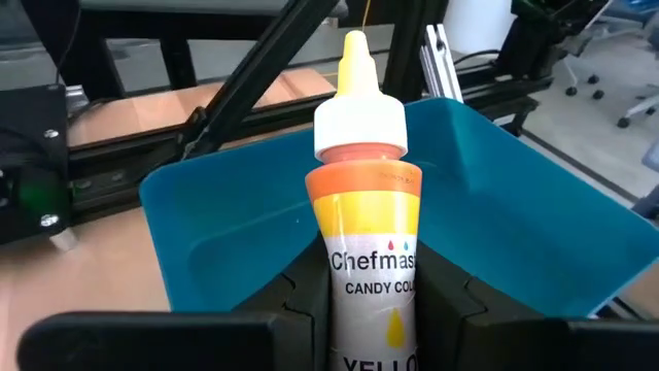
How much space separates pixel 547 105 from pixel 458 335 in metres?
2.602

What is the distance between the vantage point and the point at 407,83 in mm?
329

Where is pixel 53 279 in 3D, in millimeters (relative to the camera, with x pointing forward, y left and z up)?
(212, 179, -58)

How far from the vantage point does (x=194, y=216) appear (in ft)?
0.726

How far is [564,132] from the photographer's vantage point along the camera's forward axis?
6.370 ft

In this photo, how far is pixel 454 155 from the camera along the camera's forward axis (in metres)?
0.299

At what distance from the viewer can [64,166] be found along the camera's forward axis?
24.3 cm

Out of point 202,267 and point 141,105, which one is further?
point 141,105

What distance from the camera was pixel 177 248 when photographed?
0.703 ft

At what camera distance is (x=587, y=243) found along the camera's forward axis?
0.227 m

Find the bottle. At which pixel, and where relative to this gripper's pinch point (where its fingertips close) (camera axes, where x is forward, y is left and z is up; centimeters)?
(362, 227), offset (-3.0, 0.3, 1.0)

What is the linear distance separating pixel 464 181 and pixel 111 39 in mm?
512

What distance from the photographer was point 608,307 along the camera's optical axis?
9.10 inches

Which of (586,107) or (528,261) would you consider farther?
(586,107)

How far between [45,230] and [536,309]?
0.327 meters

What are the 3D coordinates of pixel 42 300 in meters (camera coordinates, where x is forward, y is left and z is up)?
(0.202, 0.177, -0.068)

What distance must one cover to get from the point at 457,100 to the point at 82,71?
20.66 inches

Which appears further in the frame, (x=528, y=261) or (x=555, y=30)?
(x=555, y=30)
